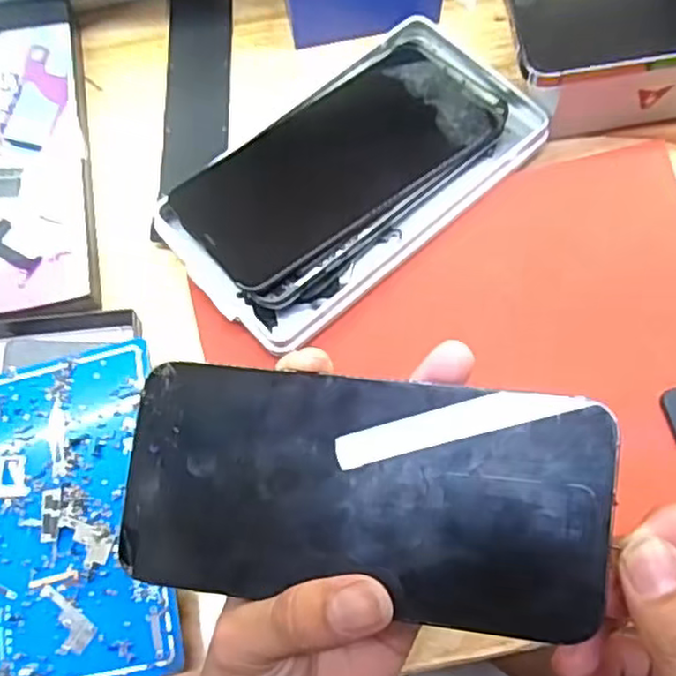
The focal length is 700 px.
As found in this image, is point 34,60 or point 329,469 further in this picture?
point 34,60

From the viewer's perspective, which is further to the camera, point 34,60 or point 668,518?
point 34,60

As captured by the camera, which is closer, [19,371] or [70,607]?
[70,607]

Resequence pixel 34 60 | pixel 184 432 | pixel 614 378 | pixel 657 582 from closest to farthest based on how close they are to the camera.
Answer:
pixel 657 582 < pixel 184 432 < pixel 614 378 < pixel 34 60

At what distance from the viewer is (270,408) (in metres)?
0.24

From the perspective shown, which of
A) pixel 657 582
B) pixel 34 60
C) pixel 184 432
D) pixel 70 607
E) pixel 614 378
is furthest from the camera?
pixel 34 60

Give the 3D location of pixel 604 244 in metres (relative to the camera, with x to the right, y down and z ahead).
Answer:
(0.131, -0.043, 0.352)

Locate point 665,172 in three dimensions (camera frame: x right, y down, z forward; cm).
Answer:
(16.5, -8.0, 36.7)

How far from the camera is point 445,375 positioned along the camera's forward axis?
0.769 feet

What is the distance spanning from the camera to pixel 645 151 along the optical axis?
37.0 centimetres

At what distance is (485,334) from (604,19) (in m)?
0.15

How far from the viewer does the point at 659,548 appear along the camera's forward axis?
207mm

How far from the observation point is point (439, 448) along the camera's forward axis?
0.23m

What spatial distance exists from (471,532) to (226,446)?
87mm

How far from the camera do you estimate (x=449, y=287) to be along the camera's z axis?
347mm

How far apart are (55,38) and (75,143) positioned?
6.5cm

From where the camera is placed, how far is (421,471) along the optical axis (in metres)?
0.23

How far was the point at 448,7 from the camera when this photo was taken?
410mm

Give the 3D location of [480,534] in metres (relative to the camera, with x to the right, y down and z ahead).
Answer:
(0.046, 0.063, 0.217)

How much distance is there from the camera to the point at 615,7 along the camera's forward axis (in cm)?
34.0

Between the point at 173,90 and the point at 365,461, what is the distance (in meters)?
0.26

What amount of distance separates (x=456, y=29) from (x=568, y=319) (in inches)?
6.74

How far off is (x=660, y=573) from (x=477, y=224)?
0.20m
